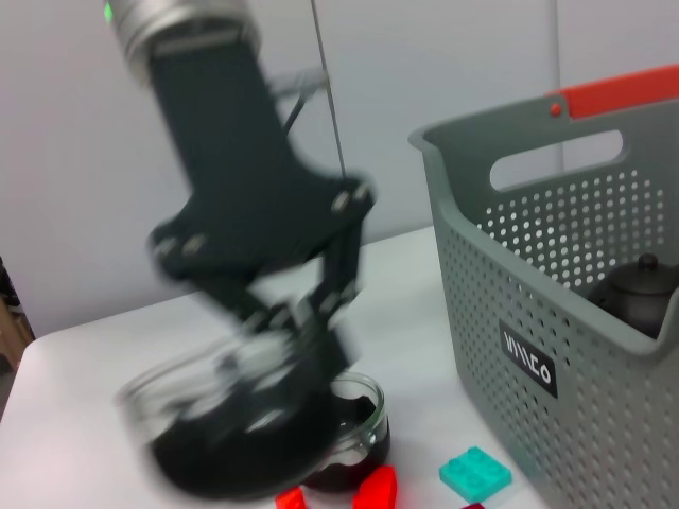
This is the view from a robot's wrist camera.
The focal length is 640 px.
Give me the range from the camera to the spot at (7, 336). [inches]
Approximately 77 in.
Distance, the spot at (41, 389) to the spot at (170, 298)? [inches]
7 in or so.
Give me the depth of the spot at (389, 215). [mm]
783 mm or so.
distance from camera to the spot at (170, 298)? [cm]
That's 75 cm.
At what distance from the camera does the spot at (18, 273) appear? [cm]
I'd say 70 cm.
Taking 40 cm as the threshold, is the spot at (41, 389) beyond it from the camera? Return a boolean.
True
